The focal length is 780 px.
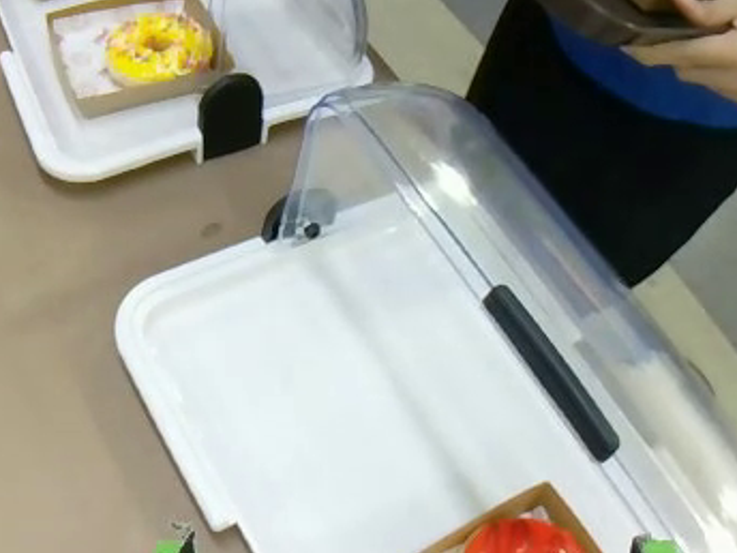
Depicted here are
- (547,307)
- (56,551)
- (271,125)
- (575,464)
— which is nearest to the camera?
(547,307)

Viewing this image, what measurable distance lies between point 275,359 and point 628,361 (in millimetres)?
254

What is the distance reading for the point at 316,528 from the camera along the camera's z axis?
18.41 inches

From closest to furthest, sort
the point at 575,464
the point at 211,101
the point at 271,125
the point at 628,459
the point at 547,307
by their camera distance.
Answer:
1. the point at 628,459
2. the point at 547,307
3. the point at 575,464
4. the point at 211,101
5. the point at 271,125

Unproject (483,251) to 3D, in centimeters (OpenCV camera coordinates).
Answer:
(5.6, -1.3, 38.1)

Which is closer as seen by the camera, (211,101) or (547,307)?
(547,307)

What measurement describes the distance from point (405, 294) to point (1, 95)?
15.91 inches

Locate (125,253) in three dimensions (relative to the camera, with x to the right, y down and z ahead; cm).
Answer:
(-18.2, -1.9, 56.3)

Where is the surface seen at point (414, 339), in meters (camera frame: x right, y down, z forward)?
(0.033, 0.046, 0.561)

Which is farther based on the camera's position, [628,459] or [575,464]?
[575,464]

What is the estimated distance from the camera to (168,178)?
611 mm

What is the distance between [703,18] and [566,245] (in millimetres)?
174

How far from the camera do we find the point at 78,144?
1.965ft

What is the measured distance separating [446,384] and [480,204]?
18.1 centimetres

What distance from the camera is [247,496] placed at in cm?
47.1

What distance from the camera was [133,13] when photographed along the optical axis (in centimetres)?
69.1

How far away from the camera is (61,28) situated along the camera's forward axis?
2.183ft

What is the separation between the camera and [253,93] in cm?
60.3

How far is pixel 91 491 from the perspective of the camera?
458 millimetres

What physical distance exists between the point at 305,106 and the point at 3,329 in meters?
0.309

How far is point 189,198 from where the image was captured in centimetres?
60.4

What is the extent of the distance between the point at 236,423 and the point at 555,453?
0.736 feet
